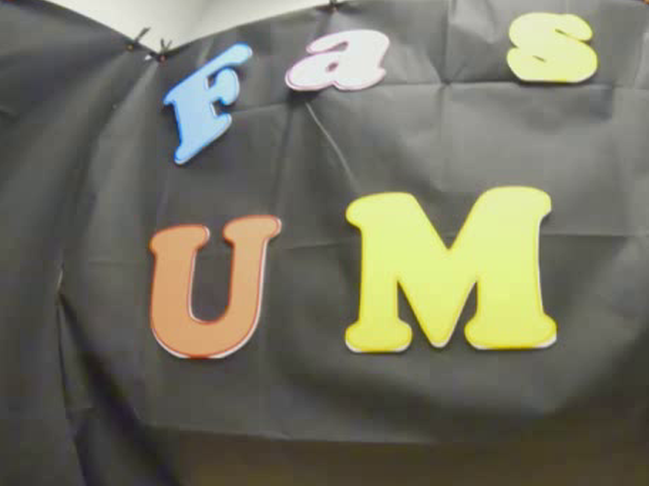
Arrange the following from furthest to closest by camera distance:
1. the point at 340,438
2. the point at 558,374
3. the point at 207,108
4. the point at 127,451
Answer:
the point at 207,108, the point at 127,451, the point at 340,438, the point at 558,374

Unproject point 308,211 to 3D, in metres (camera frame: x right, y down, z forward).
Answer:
(-0.032, -0.067, 0.850)

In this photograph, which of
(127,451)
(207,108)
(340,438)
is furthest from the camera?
(207,108)

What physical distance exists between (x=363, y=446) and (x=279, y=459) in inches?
6.88

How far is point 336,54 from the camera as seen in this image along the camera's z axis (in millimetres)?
954

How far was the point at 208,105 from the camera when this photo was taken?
3.338 feet

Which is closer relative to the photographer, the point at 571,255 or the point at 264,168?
the point at 571,255

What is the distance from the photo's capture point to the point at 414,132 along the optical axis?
82.8cm

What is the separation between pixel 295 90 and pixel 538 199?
570mm

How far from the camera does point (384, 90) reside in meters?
0.883

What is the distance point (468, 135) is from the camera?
2.599ft

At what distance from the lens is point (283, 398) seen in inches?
30.35

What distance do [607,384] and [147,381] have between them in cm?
88.1

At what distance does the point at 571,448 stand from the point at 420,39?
97.0cm

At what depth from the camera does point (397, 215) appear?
2.561 ft

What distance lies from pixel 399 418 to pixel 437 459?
10.3 cm

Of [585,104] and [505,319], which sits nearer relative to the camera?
[505,319]

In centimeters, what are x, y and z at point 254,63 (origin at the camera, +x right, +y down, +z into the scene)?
(-20.5, -48.5, 101.9)

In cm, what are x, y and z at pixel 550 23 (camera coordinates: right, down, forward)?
(41.1, -58.1, 82.1)

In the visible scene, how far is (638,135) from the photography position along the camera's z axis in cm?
68.6

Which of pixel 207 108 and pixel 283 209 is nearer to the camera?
pixel 283 209

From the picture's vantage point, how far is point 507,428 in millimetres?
614

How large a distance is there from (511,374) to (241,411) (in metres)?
0.495
